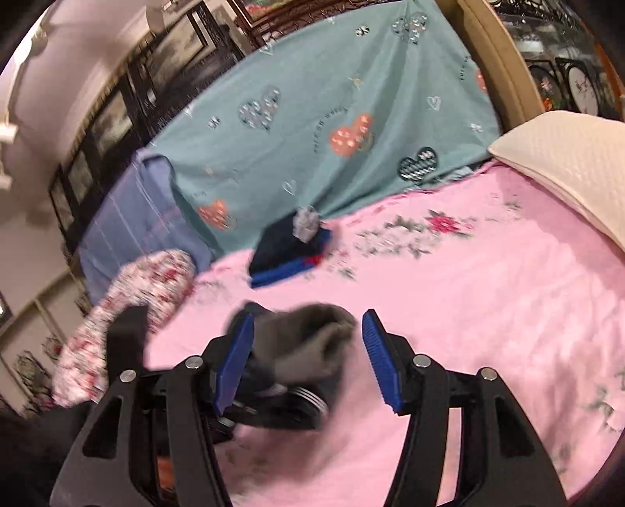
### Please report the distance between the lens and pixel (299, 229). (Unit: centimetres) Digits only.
57.0

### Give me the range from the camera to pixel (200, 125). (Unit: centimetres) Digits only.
72.5

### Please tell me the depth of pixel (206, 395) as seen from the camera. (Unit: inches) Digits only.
2.4

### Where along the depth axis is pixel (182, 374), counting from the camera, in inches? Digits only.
2.6

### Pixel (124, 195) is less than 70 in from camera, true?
Yes

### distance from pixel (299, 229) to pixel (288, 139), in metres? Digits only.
0.342

